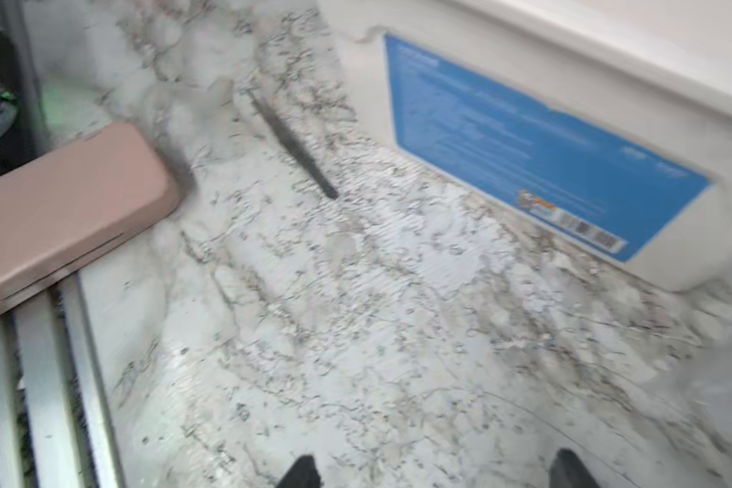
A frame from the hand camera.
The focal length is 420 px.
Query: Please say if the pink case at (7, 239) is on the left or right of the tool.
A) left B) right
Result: A
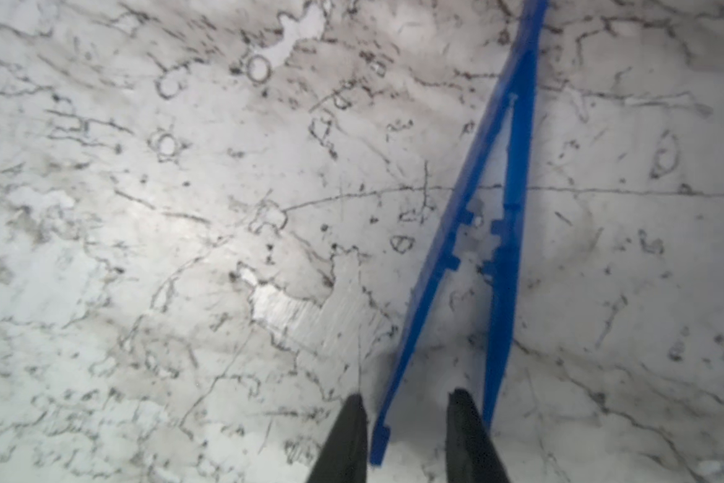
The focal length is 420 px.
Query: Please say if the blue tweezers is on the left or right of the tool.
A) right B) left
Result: A
